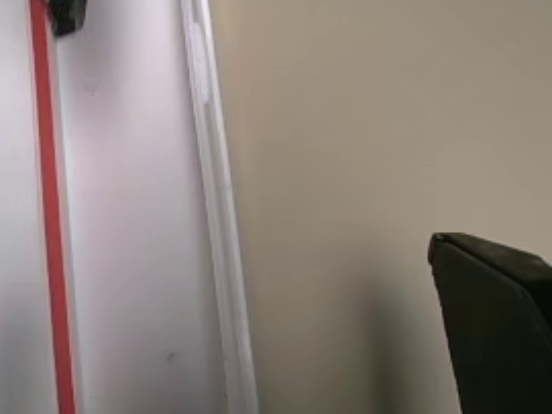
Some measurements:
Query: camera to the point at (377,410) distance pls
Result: about 0.167 meters
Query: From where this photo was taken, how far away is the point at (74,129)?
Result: about 0.184 meters
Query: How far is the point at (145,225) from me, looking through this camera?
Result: about 0.178 meters
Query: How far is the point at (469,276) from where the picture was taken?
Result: about 0.114 meters
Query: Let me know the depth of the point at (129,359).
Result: about 0.170 meters
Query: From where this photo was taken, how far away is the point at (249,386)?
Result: about 0.167 meters
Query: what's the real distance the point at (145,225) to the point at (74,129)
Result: about 0.029 meters
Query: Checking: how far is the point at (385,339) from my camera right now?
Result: about 0.171 meters
